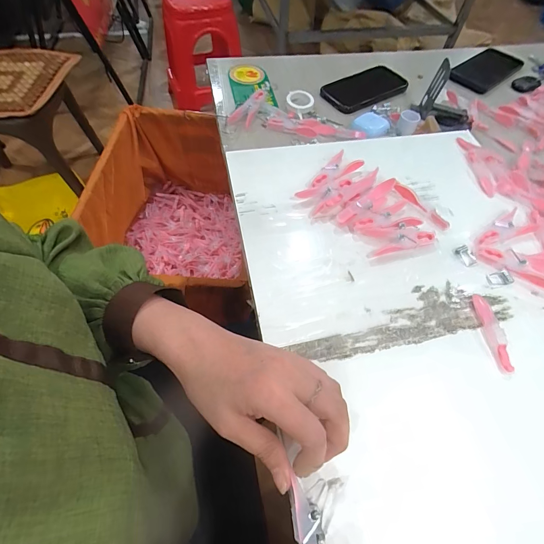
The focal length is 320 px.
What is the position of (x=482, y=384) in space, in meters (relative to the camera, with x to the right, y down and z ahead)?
(0.185, 0.099, 0.283)

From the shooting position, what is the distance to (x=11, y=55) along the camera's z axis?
3.796ft

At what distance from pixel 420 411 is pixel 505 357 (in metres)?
0.093

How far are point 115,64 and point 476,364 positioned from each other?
234.9 cm

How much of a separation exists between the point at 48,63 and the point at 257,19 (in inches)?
59.52

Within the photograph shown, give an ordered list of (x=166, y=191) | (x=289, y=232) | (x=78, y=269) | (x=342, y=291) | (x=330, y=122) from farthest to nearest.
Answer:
(x=166, y=191) > (x=330, y=122) > (x=289, y=232) > (x=342, y=291) > (x=78, y=269)

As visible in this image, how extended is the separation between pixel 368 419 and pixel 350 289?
0.120 metres

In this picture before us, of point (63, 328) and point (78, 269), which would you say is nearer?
point (63, 328)

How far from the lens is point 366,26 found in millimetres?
1802

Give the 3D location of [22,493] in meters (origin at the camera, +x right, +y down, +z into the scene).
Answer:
(-0.112, 0.100, 0.145)

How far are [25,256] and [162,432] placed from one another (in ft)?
0.874

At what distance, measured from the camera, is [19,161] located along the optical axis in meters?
1.522

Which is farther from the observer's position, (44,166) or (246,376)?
(44,166)

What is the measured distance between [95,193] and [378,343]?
942mm

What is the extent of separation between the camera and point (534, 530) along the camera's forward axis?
23.3 cm

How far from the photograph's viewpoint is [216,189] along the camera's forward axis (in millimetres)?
1300

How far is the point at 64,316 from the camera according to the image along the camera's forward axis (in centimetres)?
21.9

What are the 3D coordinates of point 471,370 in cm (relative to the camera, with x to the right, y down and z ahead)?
(17.7, 8.8, 28.7)

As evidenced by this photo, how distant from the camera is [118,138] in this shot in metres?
1.024

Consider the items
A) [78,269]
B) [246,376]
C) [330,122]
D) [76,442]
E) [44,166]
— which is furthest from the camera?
[44,166]

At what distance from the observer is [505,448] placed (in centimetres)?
26.2

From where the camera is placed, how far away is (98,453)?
17.9 cm

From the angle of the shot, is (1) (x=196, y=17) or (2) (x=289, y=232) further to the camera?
(1) (x=196, y=17)
